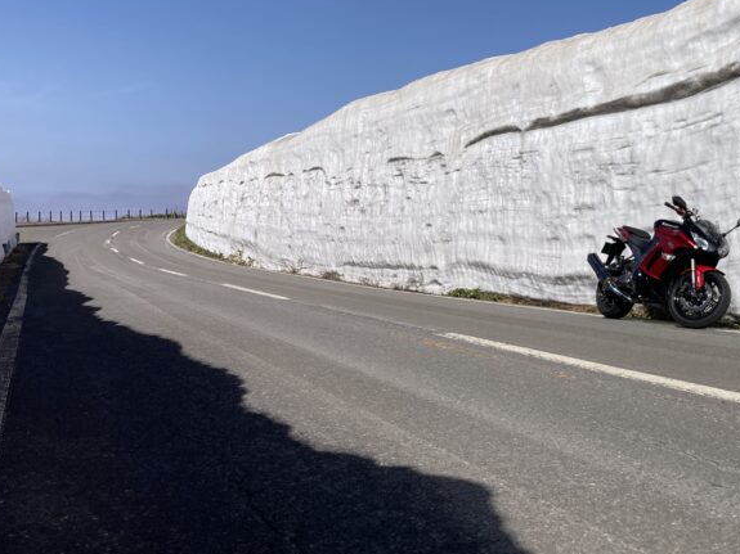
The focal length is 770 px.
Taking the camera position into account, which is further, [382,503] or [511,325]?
[511,325]

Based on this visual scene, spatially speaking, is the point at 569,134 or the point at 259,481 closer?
the point at 259,481

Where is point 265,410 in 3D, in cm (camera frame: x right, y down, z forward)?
(-63, 83, 500)

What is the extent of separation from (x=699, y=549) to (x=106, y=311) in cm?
1008

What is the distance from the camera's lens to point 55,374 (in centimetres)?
668

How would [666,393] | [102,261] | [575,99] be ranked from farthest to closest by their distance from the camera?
[102,261] → [575,99] → [666,393]

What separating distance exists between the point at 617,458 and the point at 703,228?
19.2 ft

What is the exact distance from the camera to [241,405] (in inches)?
204

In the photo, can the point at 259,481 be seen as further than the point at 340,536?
Yes

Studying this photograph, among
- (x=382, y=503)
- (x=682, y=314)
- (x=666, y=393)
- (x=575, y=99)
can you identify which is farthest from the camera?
(x=575, y=99)

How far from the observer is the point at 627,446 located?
12.4ft

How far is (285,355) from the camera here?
23.4 ft

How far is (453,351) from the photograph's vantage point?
6.93m

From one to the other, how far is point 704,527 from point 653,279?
712 centimetres

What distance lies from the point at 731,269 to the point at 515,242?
5438 millimetres

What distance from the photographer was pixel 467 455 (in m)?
3.82

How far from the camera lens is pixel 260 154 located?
32.7m

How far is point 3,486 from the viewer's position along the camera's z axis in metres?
3.84

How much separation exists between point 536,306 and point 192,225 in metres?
36.6

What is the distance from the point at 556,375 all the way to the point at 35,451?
10.9 ft

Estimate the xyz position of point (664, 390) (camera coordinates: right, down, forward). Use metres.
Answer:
(1.92, 0.74, 4.90)

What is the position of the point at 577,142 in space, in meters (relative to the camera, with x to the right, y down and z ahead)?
(3.67, -2.39, 13.28)

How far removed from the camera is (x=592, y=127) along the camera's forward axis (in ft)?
42.6
